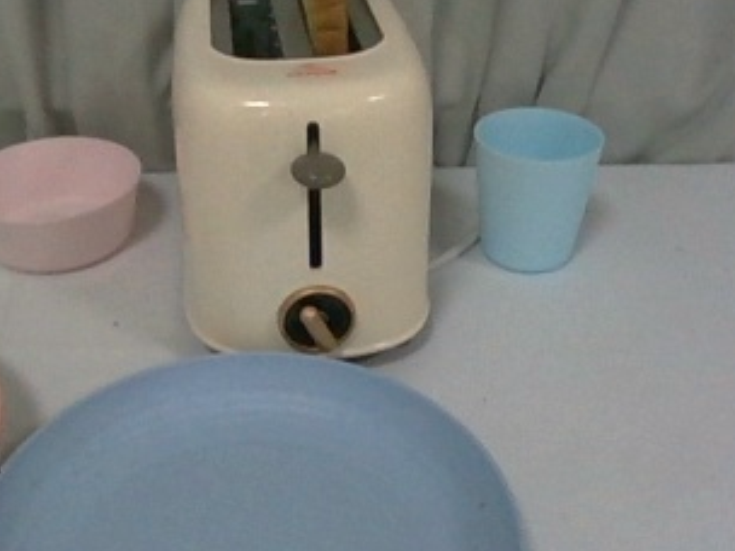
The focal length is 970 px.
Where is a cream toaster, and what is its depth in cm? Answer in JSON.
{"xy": [303, 146], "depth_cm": 44.9}
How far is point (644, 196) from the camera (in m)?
0.680
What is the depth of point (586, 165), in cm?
55.7
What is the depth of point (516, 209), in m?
0.576
